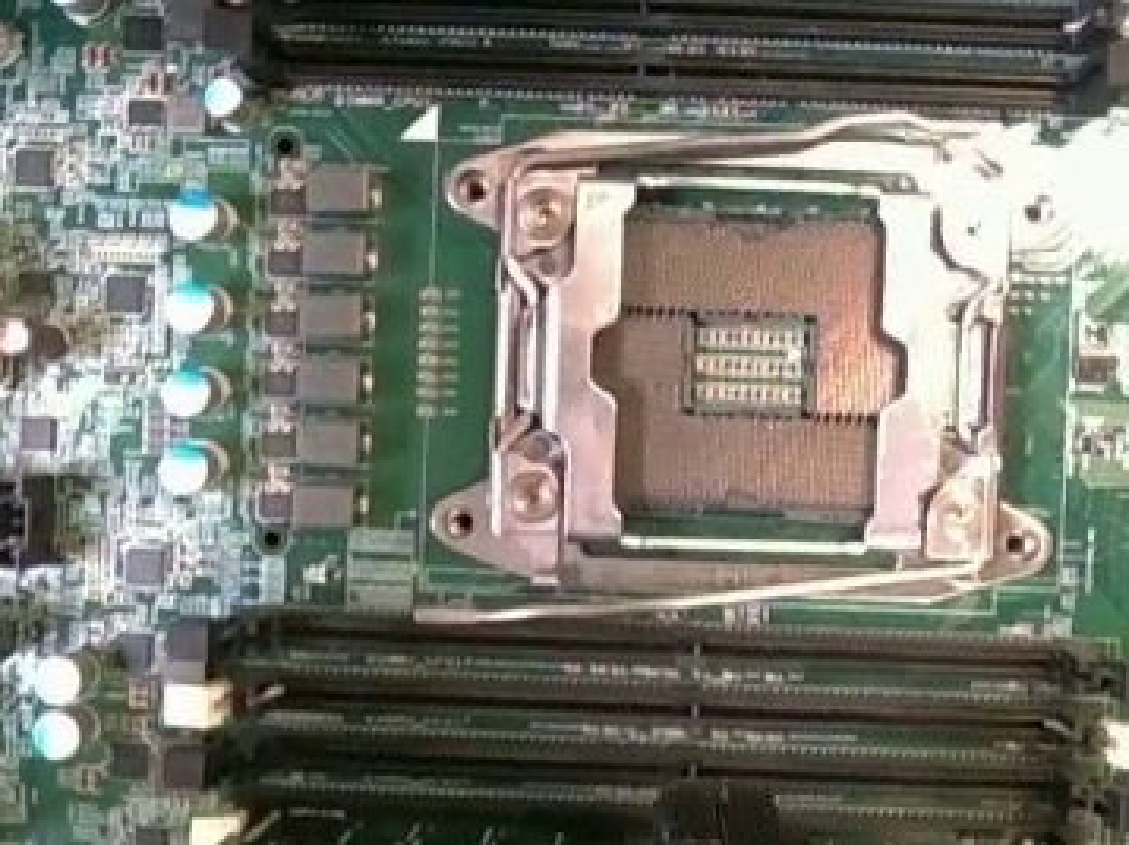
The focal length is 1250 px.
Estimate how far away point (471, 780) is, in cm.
20.7
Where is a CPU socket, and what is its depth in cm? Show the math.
Position in the image: (748, 345)
Edge pixels: (499, 361), (1001, 361)
Apparent size = 1001 - 499 = 502 px
Physical size ~ 8.2 cm
Depth = focal length * physical size / apparent size = 1250 * 8.2 / 502 = 20.4 cm
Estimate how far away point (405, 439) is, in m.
0.208
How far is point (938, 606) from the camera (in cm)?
20.6
